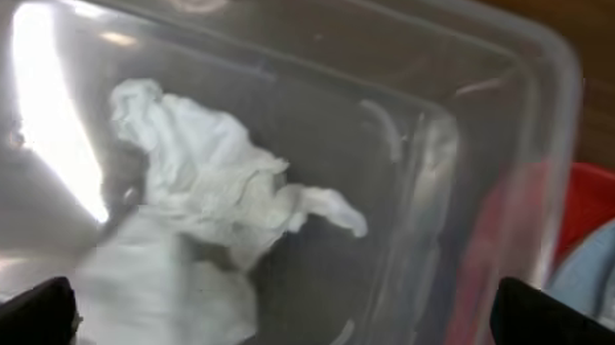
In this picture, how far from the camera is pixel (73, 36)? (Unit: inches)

8.6

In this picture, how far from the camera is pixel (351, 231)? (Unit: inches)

9.3

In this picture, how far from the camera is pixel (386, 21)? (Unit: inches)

6.1

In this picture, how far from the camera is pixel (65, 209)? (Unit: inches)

8.5

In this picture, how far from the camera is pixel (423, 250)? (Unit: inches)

9.6

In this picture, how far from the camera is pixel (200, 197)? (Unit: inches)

7.8

